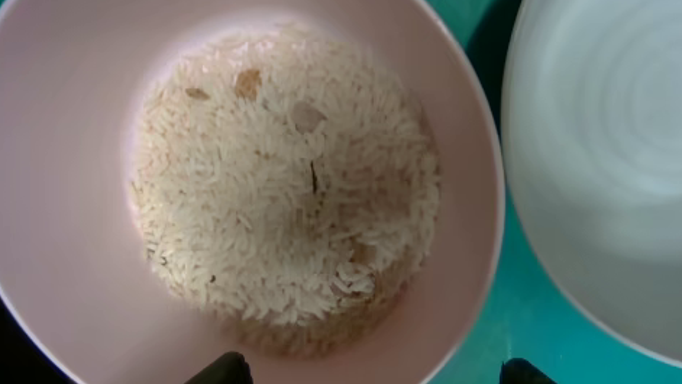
1. How far away does pixel column 316, row 186 sit from the point where this was shot?
13.0 cm
2. How far away does pixel column 438, row 183 sit from the point where this was shot?
13.0 cm
3. How far away does pixel column 485, row 203 sit from the point where this was shot?
10.0 cm
4. How far away does pixel column 406, row 168 sit from the point where this was shot?
12.9 cm
5. How far away does pixel column 639, row 174 sit from the point where this was shot?
12.9 cm
6. How far away does pixel column 456, row 206 sit from the point where this was shot?
11.8 cm
